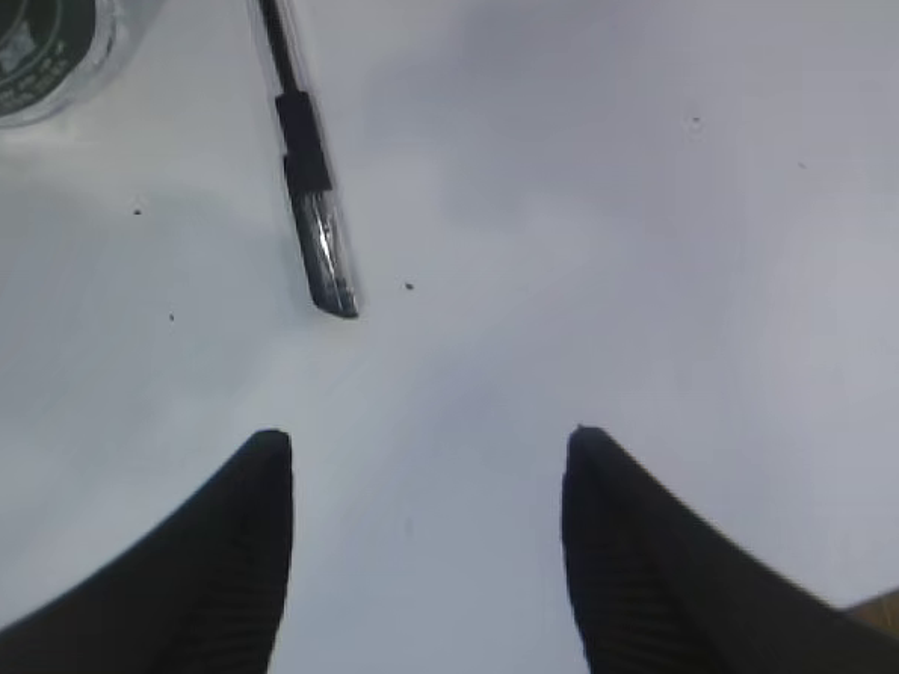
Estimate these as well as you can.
In the wrist camera view, aligning the jaws with the pen at pixel (301, 147) takes a move of 36 millimetres to the left and 33 millimetres up.
Along the tool axis, the pen at pixel (301, 147) sits beyond the tool tip by 118 millimetres.
